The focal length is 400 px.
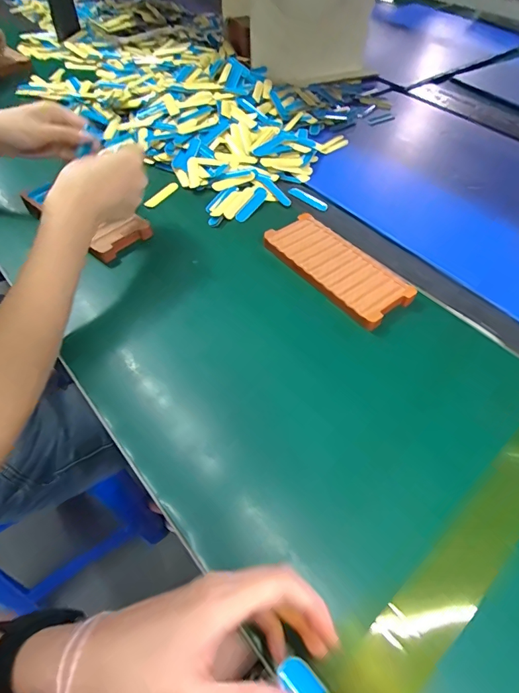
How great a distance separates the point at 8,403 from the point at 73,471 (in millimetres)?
268

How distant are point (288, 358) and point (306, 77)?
0.718m

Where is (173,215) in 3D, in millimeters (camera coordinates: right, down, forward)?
(-116, -177, 542)

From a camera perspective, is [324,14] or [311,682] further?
[324,14]

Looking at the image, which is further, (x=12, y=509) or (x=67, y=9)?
(x=67, y=9)

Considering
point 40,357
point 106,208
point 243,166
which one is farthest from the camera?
point 243,166

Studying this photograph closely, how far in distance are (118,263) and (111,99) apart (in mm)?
416

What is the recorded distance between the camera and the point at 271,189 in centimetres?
56.6

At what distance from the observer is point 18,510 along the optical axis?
0.540 m

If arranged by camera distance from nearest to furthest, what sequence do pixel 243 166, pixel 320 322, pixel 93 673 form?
1. pixel 93 673
2. pixel 320 322
3. pixel 243 166

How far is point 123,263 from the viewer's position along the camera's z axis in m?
0.482

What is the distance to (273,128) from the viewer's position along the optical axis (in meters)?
0.644

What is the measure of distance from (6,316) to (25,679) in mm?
236

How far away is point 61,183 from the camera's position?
36.6cm

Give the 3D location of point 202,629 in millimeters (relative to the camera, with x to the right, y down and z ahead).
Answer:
(-27, 134, 190)

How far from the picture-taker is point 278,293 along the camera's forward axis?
432 millimetres

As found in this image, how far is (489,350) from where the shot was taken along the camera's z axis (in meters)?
0.408

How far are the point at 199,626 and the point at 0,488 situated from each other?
439mm

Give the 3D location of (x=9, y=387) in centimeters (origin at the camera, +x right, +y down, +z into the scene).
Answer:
(-20.1, 3.3, 32.3)

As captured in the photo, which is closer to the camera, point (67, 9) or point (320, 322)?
point (320, 322)

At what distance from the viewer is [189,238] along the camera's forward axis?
502 mm

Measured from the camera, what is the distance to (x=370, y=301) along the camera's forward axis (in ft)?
1.376

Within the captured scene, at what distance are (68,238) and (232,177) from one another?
0.305m
